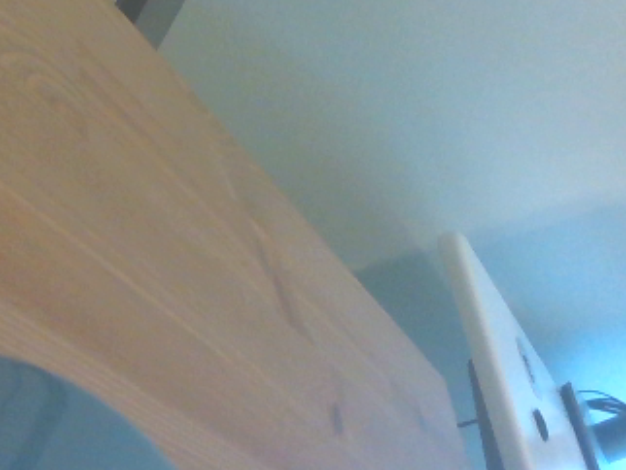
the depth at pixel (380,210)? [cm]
Roughly 109.5 cm from the viewpoint.
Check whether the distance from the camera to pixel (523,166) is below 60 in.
Yep.
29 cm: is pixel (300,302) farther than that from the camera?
Yep.
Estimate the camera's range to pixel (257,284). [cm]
Estimated at 49.5 cm.
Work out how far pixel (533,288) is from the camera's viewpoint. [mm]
Looks like 1252 mm.
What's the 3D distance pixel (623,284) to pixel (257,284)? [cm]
It's about 85.7 cm.
